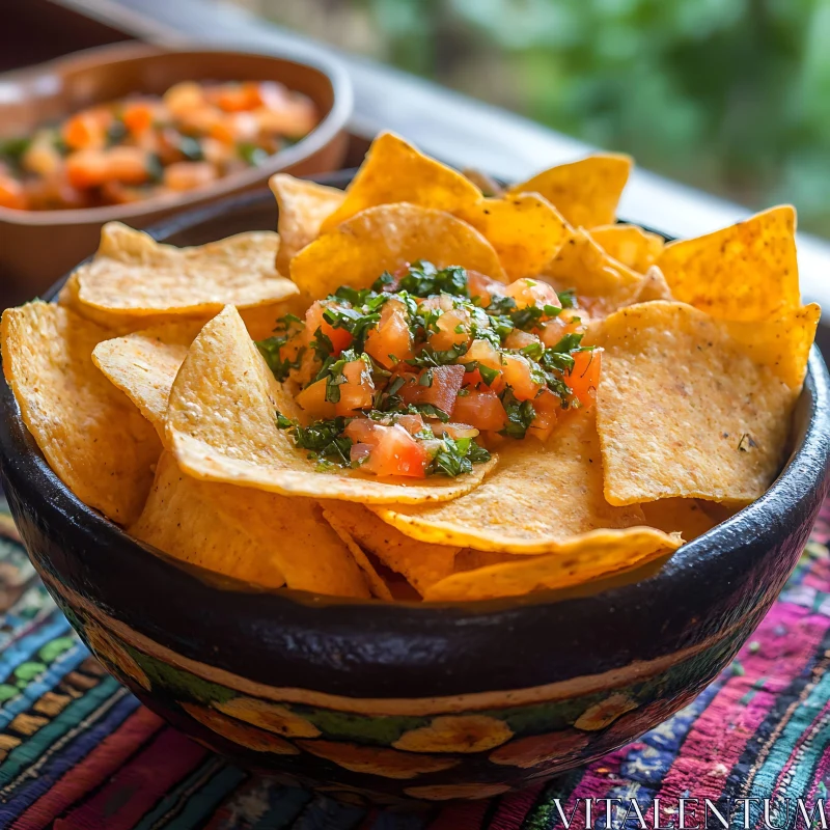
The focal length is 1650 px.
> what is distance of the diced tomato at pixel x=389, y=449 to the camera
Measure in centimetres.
around 36.1cm
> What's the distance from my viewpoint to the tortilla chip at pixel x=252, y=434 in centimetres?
around 36.1cm
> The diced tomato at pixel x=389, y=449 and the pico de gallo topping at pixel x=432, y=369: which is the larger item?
the pico de gallo topping
